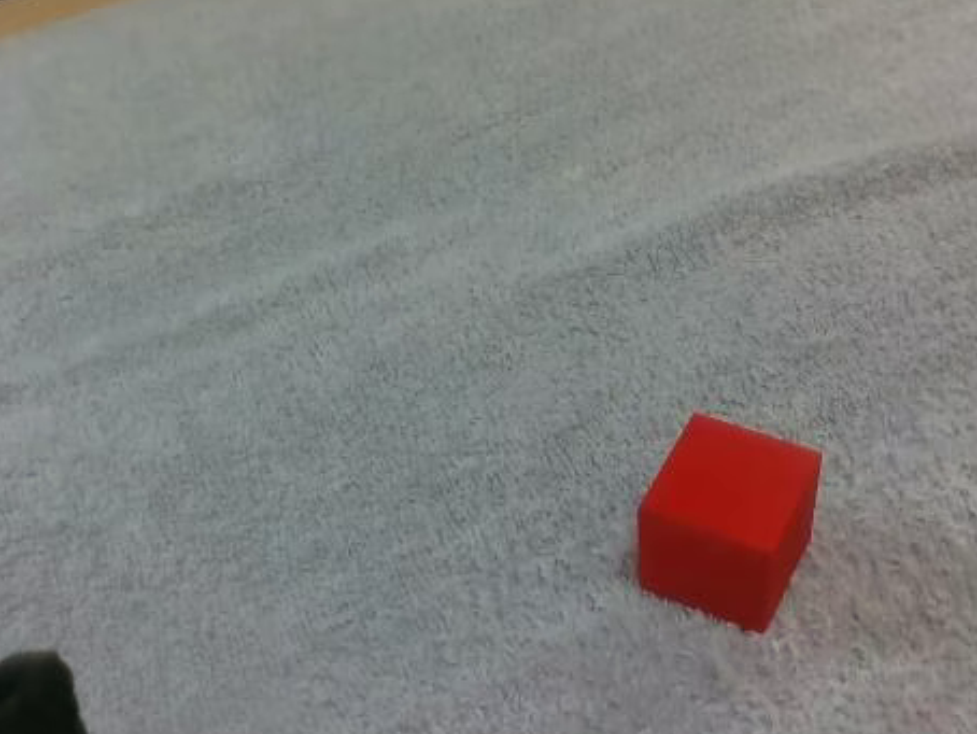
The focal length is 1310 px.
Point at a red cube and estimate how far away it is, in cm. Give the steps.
Pixel: (728, 519)
Edges: (691, 607), (760, 431)
Size in pixels = √((760 - 691)² + (607 - 431)²) = 189 px
Real size ≈ 5.3 cm
Depth = focal length × real size / size in pixels = 1310 × 5.3 / 189 = 36.7 cm
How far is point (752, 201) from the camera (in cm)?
49.7
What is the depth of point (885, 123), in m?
0.52
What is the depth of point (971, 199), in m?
0.49
